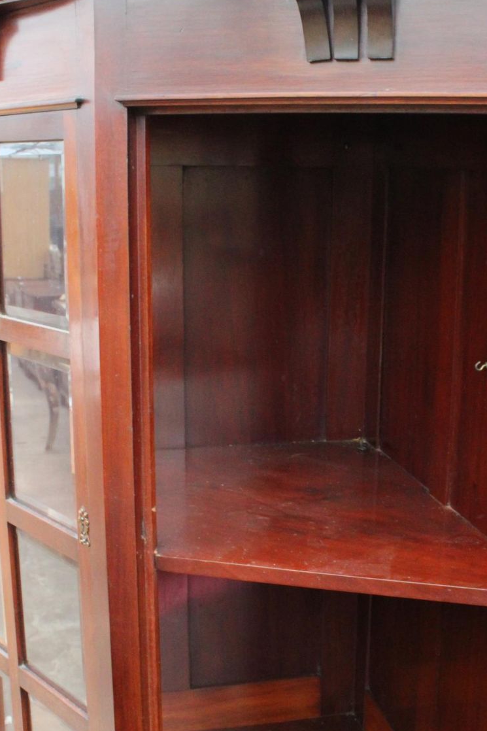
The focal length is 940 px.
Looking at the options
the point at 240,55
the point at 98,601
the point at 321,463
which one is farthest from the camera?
the point at 321,463

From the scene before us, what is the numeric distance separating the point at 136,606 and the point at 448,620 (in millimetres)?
550

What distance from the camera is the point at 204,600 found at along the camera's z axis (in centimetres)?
189

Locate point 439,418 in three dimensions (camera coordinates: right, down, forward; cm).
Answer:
(31, 8, 150)

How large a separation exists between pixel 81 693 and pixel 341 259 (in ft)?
2.95

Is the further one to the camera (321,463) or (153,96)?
(321,463)

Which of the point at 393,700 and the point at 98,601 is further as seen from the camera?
the point at 393,700

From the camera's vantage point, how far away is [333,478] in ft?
5.31

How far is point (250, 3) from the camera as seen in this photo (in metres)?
1.07

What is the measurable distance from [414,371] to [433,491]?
0.23m

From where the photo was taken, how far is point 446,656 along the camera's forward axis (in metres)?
1.52

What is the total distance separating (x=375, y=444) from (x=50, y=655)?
735mm

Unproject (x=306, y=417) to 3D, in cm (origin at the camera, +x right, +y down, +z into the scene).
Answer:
(12, 10, 183)

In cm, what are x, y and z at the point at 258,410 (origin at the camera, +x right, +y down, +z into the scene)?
(3, 9, 181)

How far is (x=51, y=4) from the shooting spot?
1.20 metres

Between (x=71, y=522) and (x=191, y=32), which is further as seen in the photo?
(x=71, y=522)

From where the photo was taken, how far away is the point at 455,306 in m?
1.44

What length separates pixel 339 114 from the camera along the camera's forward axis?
1.71m

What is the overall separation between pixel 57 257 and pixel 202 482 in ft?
1.67

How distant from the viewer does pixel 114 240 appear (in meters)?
1.16

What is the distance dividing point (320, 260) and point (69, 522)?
737 millimetres

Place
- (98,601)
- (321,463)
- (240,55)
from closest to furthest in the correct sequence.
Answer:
(240,55)
(98,601)
(321,463)

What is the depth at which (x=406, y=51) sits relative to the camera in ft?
3.42
